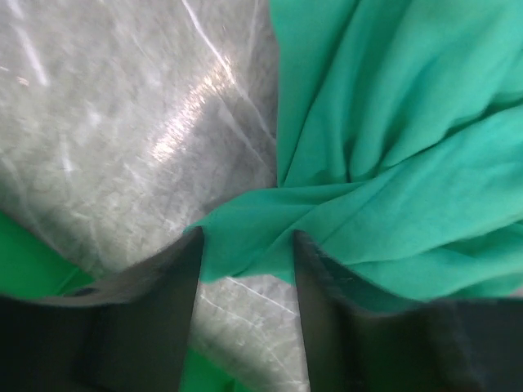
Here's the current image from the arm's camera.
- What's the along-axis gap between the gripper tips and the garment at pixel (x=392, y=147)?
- 2.2 cm.
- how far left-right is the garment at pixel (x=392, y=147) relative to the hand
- Right by 6.1 cm.
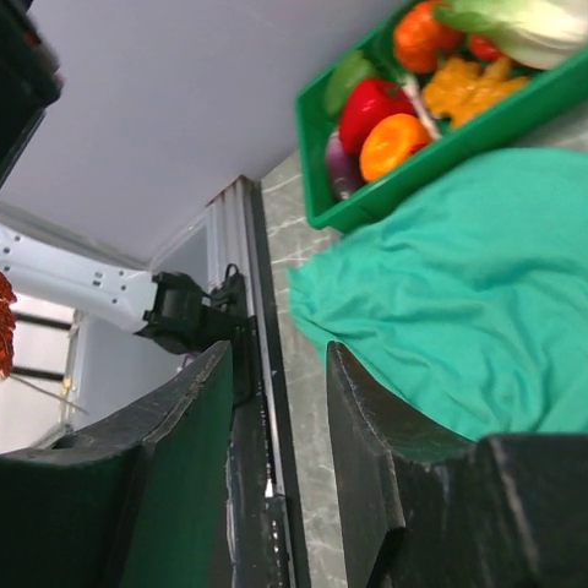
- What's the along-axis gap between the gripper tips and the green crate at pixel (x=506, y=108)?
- 32.1 cm.
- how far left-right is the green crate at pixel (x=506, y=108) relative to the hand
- Right by 19.2 cm.
